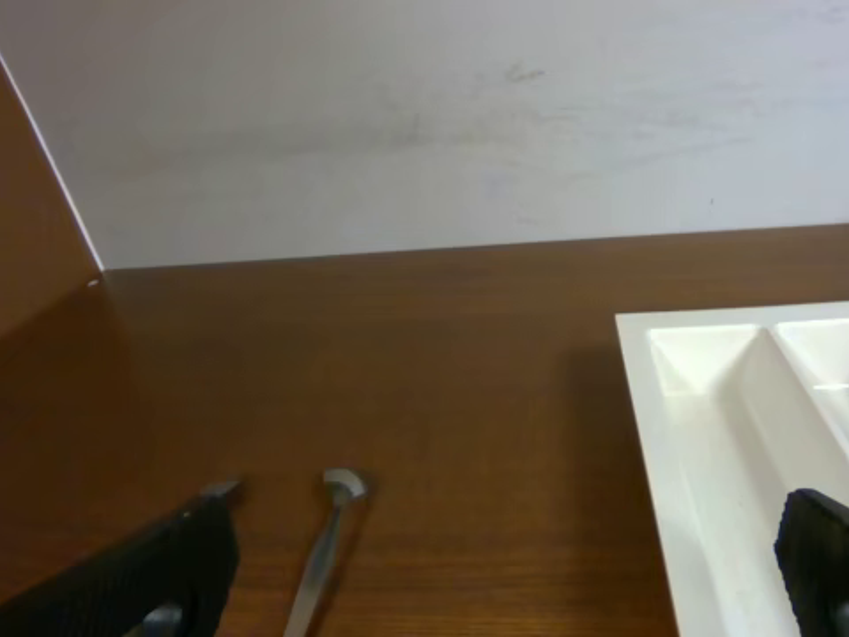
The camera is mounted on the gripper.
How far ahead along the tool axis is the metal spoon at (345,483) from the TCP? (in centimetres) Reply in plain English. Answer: Projected onto the approach axis, the distance from the fingertips to the metal spoon at (345,483) comes to 18.7 cm.
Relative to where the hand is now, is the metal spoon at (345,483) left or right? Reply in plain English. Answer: With the gripper as reference, the metal spoon at (345,483) sits to the left.
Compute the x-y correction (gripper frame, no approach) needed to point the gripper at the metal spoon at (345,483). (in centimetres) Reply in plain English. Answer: Aligning the claw with the metal spoon at (345,483) in the gripper frame takes 9.6 cm left and 16.1 cm down.
